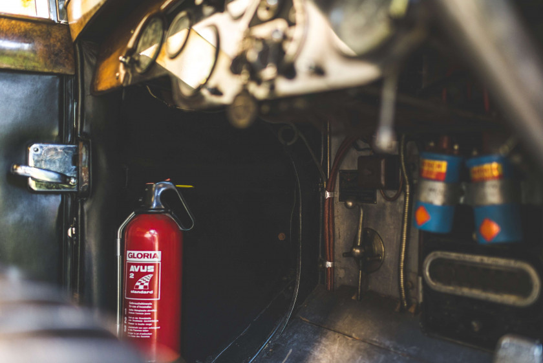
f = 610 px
**I'm trying to figure out if the round gauge at (198, 59) or the metal bracket at (57, 167) is closer to the camera. Which? Tell me briefly.**
The round gauge is nearer.

**I'm trying to figure out if pixel (485, 164) or the red fire extinguisher at (152, 275) is closer to the camera. Which? Tell me briefly.**
Pixel (485, 164) is nearer.

**I'm trying to figure out if pixel (103, 205) or pixel (527, 249) is closer to the camera. Which? Tell me briefly.**
Pixel (527, 249) is nearer.

**I'm trying to figure out if the gauge bezel at (211, 71) or pixel (362, 3) is closer to the camera. Which? Tell me briefly.**
Pixel (362, 3) is nearer.

**What's the spatial distance between the metal bracket at (57, 167) and the gauge bezel at (211, 71)? (Unit: centimeters) Tell me briefly.**
39.8 centimetres or so.

